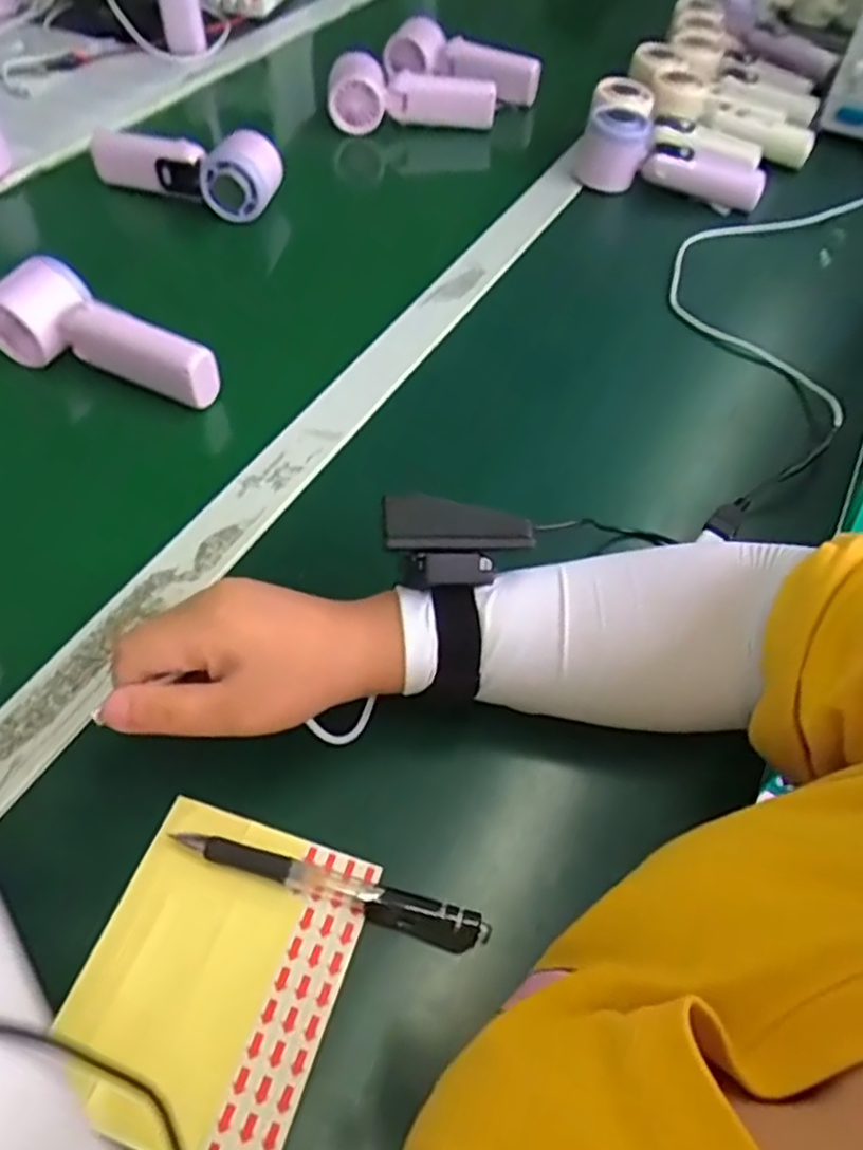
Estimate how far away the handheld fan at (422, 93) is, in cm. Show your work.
Edges: (327, 94), (496, 94)
Real size parallel to the image plane ≈ 17.6 cm
Size in the image = 496 - 327 = 169 px
Focal length ≈ 760 px
Depth = focal length * real size / size in the image = 760 * 17.6 / 169 = 79.1 cm
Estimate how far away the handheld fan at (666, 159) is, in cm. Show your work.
Edges: (577, 144), (765, 183)
Real size parallel to the image plane ≈ 17.9 cm
Size in the image = sqrt((765 - 577)^2 + (183 - 144)^2) = 192 px
Depth = focal length * real size / size in the image = 760 * 17.9 / 192 = 70.9 cm
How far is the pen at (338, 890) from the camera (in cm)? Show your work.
Edges: (172, 838), (490, 931)
Real size parallel to the image plane ≈ 14.2 cm
Size in the image = sqrt((490 - 172)^2 + (931 - 838)^2) = 331 px
Depth = focal length * real size / size in the image = 760 * 14.2 / 331 = 32.6 cm
